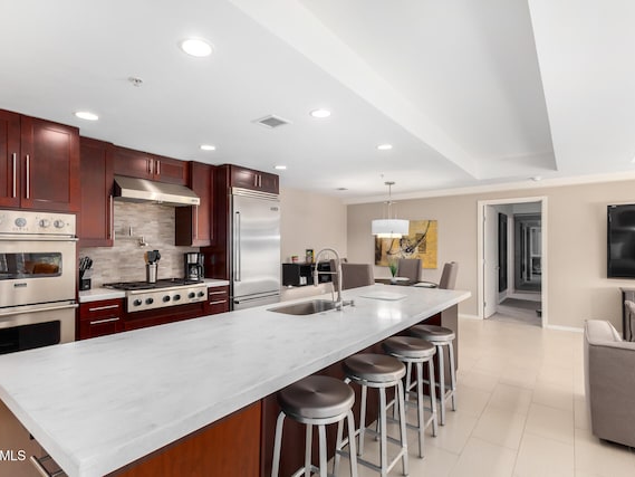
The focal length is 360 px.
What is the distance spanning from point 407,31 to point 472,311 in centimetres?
547

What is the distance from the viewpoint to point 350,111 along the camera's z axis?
268 cm

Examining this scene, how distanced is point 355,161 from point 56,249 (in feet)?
10.3

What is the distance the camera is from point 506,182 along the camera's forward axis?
587 centimetres

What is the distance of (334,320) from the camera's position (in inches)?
84.9

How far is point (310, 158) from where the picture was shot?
13.5ft

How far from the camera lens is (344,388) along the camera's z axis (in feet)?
5.37

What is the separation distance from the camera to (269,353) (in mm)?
1475

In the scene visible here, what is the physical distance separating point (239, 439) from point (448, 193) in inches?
247

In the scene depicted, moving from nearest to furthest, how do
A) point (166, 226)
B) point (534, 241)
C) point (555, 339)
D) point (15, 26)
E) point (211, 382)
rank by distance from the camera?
point (211, 382), point (15, 26), point (166, 226), point (555, 339), point (534, 241)

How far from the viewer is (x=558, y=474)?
84.0 inches

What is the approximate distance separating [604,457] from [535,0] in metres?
2.64

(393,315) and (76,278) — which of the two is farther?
(76,278)

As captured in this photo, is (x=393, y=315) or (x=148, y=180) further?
(x=148, y=180)

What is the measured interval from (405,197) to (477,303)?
2342 millimetres

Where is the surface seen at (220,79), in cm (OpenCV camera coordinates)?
(-60, -97, 218)

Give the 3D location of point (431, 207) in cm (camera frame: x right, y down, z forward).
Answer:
(217, -60, 697)

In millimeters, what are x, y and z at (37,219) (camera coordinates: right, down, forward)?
(-2237, -152, 2772)

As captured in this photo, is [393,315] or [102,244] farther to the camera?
[102,244]

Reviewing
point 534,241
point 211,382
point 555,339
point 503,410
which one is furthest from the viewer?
point 534,241

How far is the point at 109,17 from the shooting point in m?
1.56

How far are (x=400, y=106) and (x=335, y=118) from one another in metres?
0.60

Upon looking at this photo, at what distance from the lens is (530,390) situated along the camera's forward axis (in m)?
3.33
